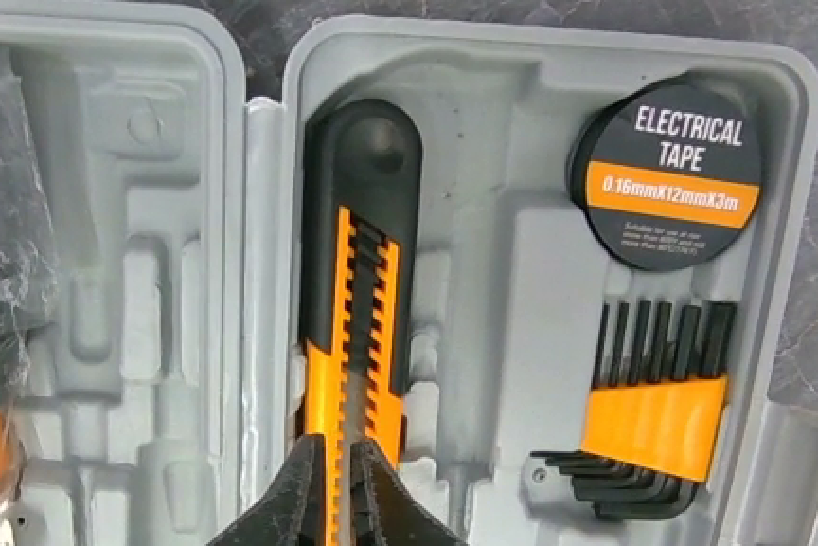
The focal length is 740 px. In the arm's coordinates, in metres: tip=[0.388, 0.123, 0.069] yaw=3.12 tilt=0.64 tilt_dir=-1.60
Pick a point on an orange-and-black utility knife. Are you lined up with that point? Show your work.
Orange-and-black utility knife: pixel (364, 150)
Going straight down, the gripper lands at: (336, 404)
Offset right in the picture ≈ 0.007 m
Offset up in the picture ≈ 0.060 m
Picture right, in the arm's axes = (cos(yaw), sin(yaw)) = (cos(3.12), sin(3.12)) = (-1.000, 0.022)
Picture up, in the arm's axes = (-sin(yaw), cos(yaw)) = (-0.022, -1.000)
Move = offset right × picture right + offset up × picture up = 0.007 × (-1.000, 0.022) + 0.060 × (-0.022, -1.000) = (-0.008, -0.060) m
Goal = tip + move = (0.388, 0.123) + (-0.008, -0.060) = (0.380, 0.063) m
Distance to move = √((-0.008)² + (-0.060)²) = 0.061 m
Lined up (within 0.02 m)? 0.061 ≥ 0.02, so no
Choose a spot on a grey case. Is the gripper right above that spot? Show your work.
Grey case: pixel (158, 406)
Going straight down, the gripper lands at: (336, 404)
Offset right in the picture ≈ -0.046 m
Offset up in the picture ≈ -0.003 m
Picture right, in the arm's axes = (cos(yaw), sin(yaw)) = (cos(3.12), sin(3.12)) = (-1.000, 0.022)
Picture up, in the arm's axes = (-sin(yaw), cos(yaw)) = (-0.022, -1.000)
Move = offset right × picture right + offset up × picture up = -0.046 × (-1.000, 0.022) + (-0.003) × (-0.022, -1.000) = (0.046, 0.002) m
Goal = tip + move = (0.388, 0.123) + (0.046, 0.002) = (0.434, 0.125) m
Distance to move = √(0.046² + 0.002²) = 0.046 m
Lined up (within 0.02 m)? 0.046 ≥ 0.02, so no
